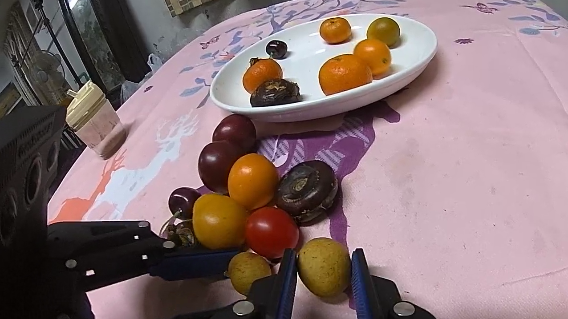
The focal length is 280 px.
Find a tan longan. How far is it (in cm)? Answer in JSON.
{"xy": [248, 271], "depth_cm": 13.6}
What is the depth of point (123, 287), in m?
0.171
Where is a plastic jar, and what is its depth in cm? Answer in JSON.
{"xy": [94, 125], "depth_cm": 30.6}
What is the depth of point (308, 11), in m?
0.505
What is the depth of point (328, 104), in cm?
19.2
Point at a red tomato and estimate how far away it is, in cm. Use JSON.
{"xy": [272, 232], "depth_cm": 14.5}
